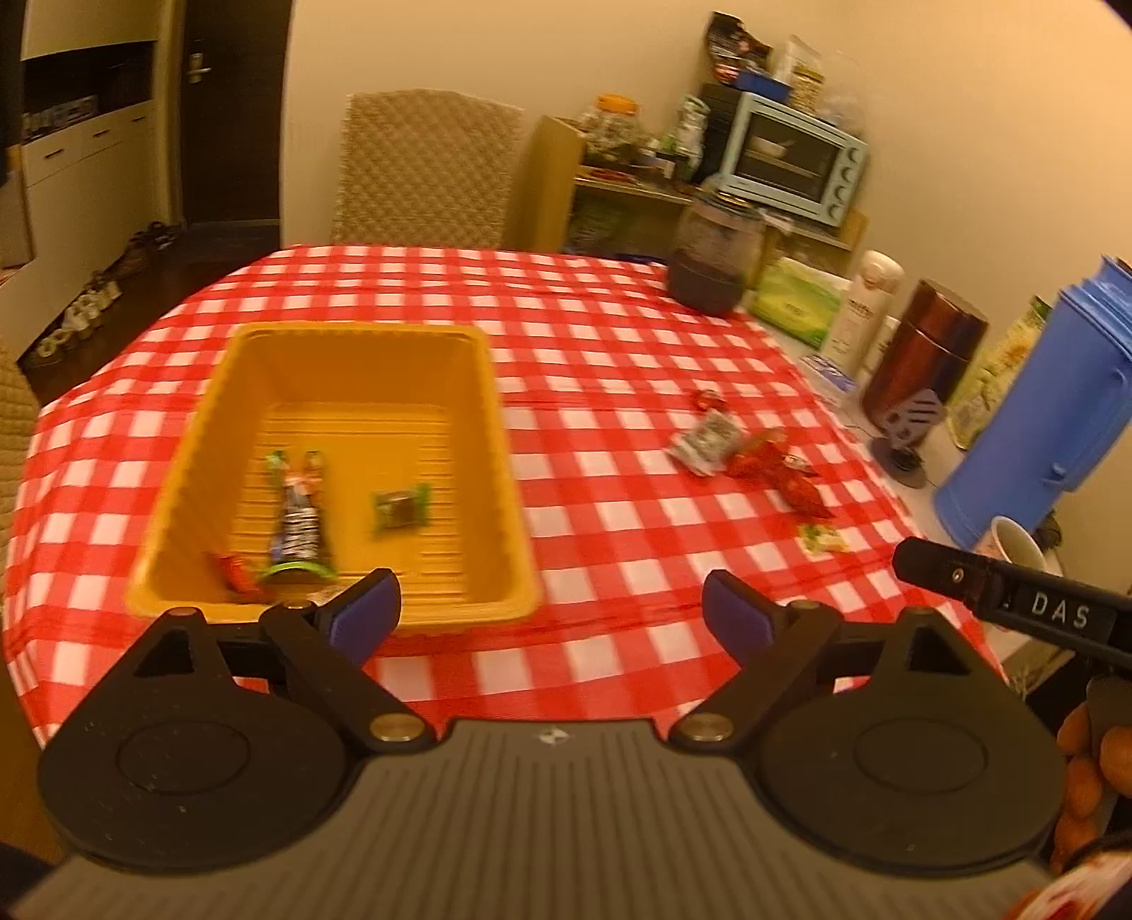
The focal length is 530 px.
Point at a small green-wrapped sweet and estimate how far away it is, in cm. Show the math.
Pixel: (402, 509)
Endpoints: (374, 514), (431, 504)
Apparent size = √((431 − 374)² + (514 − 504)²) = 58 px
Real size ≈ 3.9 cm
Distance from the camera = focal length × real size / apparent size = 530 × 3.9 / 58 = 35.6 cm
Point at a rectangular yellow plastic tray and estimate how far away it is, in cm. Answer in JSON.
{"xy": [488, 396], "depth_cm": 37.2}
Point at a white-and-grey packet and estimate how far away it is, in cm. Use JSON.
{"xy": [707, 442], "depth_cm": 45.6}
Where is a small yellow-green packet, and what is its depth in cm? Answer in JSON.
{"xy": [823, 539], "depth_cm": 41.0}
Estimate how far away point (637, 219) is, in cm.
155.9
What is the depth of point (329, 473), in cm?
37.2
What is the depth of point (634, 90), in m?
1.278
